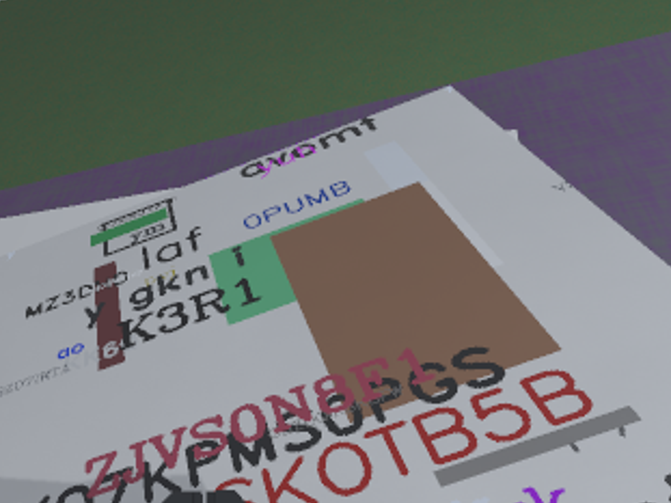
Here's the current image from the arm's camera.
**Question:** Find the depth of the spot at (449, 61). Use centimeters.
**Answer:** 219.2 centimeters

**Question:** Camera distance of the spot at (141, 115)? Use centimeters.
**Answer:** 245.9 centimeters

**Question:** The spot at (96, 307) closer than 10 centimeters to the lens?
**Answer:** nope

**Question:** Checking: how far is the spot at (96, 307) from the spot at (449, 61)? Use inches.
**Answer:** 81.1 inches

